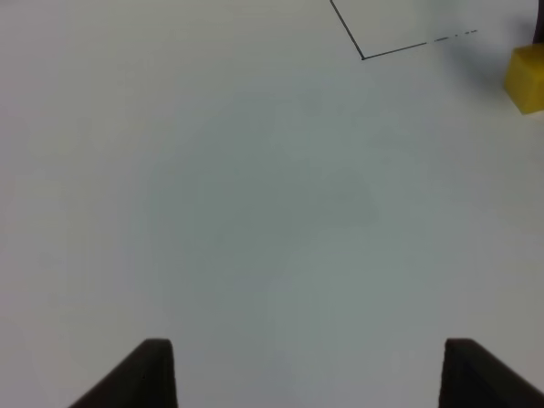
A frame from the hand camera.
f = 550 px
**Question:** By how much should the gripper move forward to bring its tips level with the yellow cube?
**Answer:** ~37.1 centimetres.

**Question:** Which way should I jog the tool to line it up with the yellow cube, left or right?
**Answer:** Right.

**Question:** Vertically, in the tool's frame, how far is it from the tool tip's line to the yellow cube?
**Answer:** Up by 1.4 centimetres.

